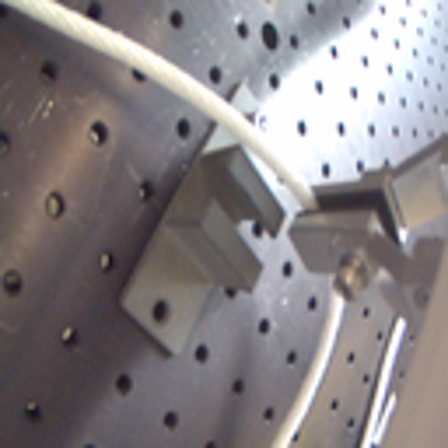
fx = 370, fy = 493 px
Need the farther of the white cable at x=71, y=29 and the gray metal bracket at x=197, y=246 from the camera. the gray metal bracket
